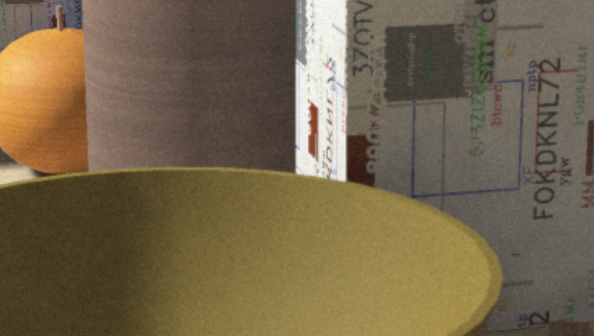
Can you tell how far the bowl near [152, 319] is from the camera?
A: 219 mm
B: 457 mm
B

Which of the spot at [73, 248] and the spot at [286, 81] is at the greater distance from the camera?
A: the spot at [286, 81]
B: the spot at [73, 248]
A

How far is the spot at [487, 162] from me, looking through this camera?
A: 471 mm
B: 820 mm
A

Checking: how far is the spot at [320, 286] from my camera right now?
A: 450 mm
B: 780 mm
A

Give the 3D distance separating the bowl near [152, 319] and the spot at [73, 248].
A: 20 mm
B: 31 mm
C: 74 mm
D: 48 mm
B

